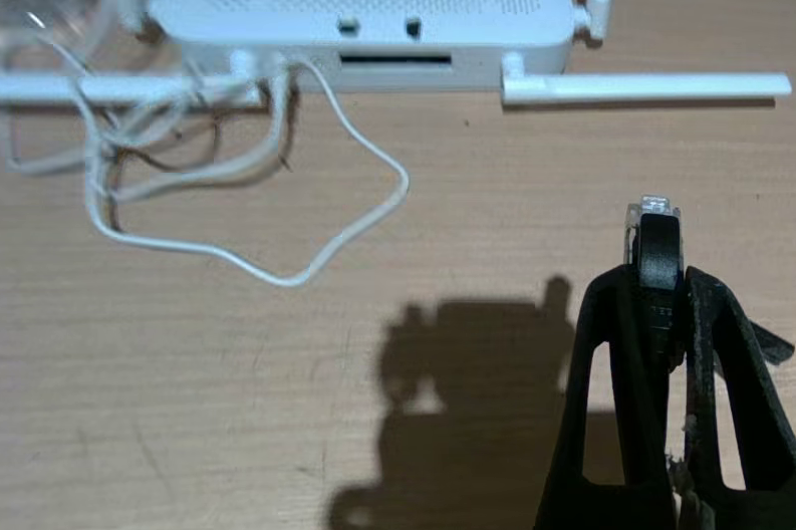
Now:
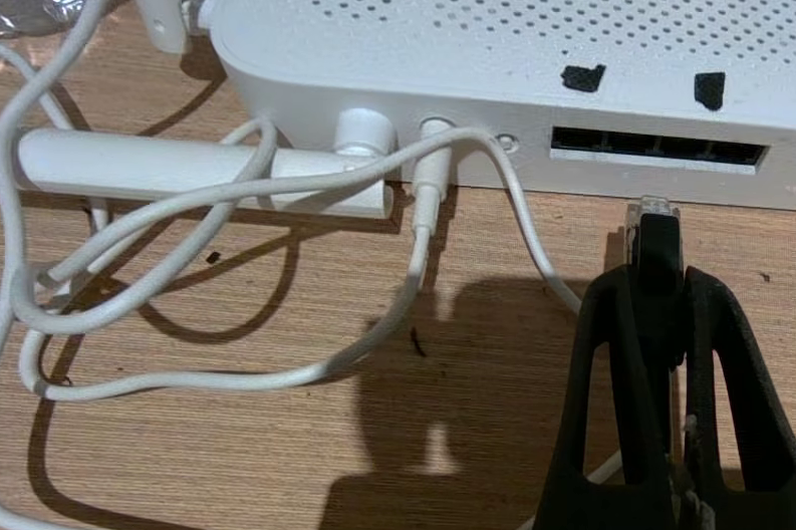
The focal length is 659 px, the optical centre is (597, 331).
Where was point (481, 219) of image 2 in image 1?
[313, 105]
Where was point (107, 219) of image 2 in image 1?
[118, 117]
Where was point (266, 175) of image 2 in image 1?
[198, 88]
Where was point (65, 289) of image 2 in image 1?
[107, 152]
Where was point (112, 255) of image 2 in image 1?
[125, 136]
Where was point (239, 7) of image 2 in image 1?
[169, 5]
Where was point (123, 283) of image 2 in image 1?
[133, 150]
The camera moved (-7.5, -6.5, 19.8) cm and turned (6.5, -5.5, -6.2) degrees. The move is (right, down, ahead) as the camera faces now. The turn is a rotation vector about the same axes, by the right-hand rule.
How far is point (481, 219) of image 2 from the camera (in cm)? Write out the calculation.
In image 1: (313, 105)
Lens distortion: small
With the camera's turn undone = (313, 105) rotated by (-6.5, 5.5, 6.2) degrees = (413, 168)
Disparity in x = 413 - 481 = -68 px
Pixels from centre = 413 - 597 = -184 px
Depth = (focal length · move right - pixels from centre · move ahead) / disparity = (659 · (-7.5) - (-184) · 19.8) / (-68) = (-4942.5 - (-3643.2)) / (-68) = -1299.3 / (-68) = 19.1 cm
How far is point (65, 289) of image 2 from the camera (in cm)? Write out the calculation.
In image 1: (107, 152)
Lens distortion: small
With the camera's turn undone = (107, 152) rotated by (-6.5, 5.5, 6.2) degrees = (226, 195)
Disparity in x = 226 - 65 = 161 px
Pixels from centre = 226 - 597 = -371 px
Depth = (focal length · move right - pixels from centre · move ahead) / disparity = (659 · (-7.5) - (-371) · 19.8) / 161 = (-4942.5 - (-7345.8)) / 161 = 2403.3 / 161 = 14.9 cm
